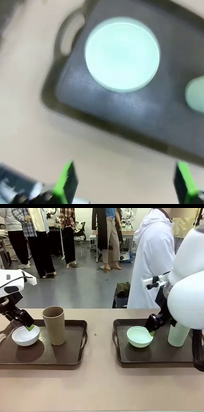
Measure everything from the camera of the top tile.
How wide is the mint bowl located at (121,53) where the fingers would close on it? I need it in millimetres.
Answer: About 119 mm, judging by the image.
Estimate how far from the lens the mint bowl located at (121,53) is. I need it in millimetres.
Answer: Maybe 286 mm.
